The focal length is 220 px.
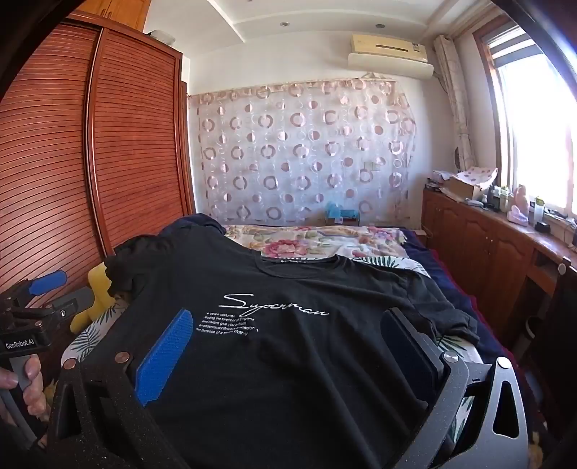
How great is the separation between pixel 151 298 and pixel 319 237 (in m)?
1.000

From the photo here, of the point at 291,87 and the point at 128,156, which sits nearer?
the point at 128,156

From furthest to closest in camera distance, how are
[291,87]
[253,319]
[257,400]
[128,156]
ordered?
[291,87], [128,156], [253,319], [257,400]

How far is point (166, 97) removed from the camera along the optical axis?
3.478 feet

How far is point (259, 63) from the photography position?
5.492 feet

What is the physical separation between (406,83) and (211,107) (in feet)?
6.279

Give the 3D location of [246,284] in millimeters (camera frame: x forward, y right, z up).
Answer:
(406, -71, -63)

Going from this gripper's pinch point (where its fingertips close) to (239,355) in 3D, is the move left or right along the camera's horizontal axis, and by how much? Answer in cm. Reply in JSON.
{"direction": "left", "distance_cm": 5.9}

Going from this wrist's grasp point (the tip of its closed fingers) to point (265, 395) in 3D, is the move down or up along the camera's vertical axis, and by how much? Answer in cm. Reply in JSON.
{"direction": "down", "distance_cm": 11.5}

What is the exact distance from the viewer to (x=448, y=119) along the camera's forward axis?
148.9cm

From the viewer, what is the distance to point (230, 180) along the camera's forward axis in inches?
86.11

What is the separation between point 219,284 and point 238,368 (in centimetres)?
18.9

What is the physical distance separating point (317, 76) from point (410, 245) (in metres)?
1.740

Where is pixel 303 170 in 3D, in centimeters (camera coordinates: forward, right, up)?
(201.5, 16.6, 73.2)

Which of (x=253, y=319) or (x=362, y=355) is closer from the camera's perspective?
(x=362, y=355)

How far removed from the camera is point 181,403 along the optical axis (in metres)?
0.183

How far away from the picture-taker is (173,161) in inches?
49.79

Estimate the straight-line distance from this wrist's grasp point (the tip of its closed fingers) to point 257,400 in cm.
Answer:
14.0

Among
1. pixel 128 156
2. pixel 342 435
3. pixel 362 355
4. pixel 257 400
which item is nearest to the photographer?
pixel 342 435

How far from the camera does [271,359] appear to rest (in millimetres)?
251

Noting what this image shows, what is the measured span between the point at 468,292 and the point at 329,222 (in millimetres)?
1273

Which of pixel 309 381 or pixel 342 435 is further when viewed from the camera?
pixel 309 381

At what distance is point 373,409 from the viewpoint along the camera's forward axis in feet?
0.558

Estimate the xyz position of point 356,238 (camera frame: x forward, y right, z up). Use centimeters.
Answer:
(119.2, 38.2, 6.0)

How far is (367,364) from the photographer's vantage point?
0.744ft

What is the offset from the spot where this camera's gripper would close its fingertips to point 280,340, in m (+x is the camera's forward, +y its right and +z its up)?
(0.149, -0.008, -0.079)

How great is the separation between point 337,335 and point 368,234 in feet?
3.505
